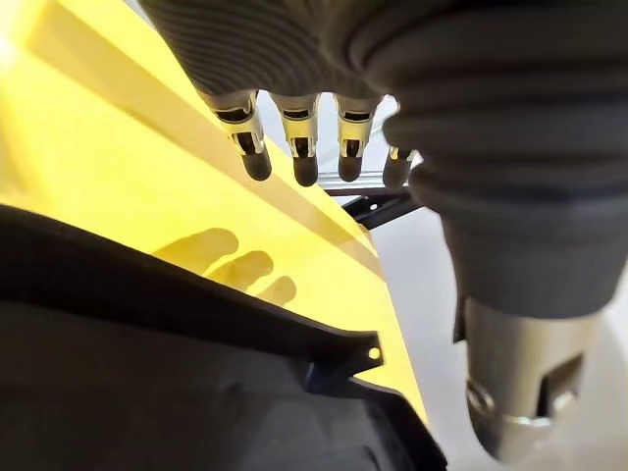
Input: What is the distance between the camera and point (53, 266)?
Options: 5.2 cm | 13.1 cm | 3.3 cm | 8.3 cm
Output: 8.3 cm
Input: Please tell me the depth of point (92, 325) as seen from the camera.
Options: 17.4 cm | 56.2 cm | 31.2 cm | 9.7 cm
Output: 9.7 cm
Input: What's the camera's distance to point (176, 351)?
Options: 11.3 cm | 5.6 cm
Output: 11.3 cm
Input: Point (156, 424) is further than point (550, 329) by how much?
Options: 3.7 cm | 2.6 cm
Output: 3.7 cm
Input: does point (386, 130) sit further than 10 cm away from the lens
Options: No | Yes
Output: No
